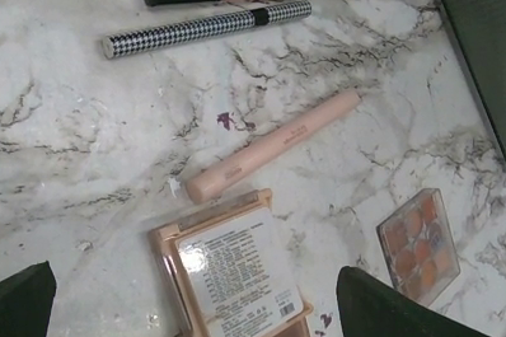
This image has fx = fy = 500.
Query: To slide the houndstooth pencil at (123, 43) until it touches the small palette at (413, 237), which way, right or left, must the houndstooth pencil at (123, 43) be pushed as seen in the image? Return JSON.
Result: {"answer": "right"}
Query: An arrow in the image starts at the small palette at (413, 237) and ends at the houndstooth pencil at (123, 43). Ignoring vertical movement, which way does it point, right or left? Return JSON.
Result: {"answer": "left"}
